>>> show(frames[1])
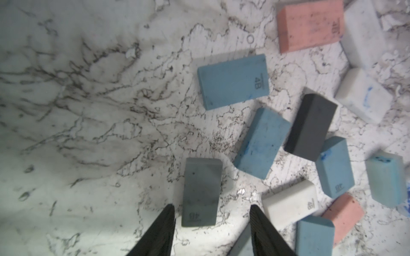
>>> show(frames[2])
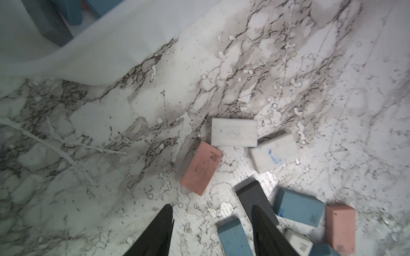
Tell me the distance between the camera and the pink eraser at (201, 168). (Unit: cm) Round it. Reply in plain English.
The pink eraser at (201, 168) sits about 13 cm away.
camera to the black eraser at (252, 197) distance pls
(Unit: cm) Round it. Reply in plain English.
Close to 14 cm.
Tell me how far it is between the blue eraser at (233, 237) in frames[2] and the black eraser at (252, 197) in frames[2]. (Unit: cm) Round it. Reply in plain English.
I get 4 cm.
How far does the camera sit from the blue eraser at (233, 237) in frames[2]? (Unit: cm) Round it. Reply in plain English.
Somewhere near 14 cm.
